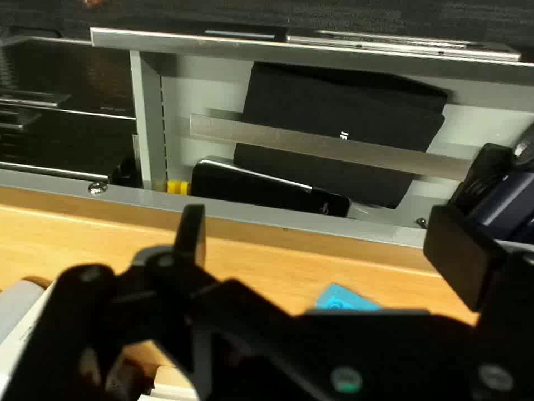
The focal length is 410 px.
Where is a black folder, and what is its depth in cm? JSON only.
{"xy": [331, 99], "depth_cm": 42.3}
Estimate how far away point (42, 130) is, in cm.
61.2
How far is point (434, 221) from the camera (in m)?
0.157
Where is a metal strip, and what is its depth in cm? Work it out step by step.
Position in the image: (302, 142)
Edges: (190, 125), (466, 171)
Size in pixels = sqrt((466 - 190)^2 + (171 - 125)^2) = 280 px
Real size: about 30.2 cm
Depth = focal length * real size / size in pixels = 410 * 30.2 / 280 = 44.2 cm
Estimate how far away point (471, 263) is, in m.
0.131
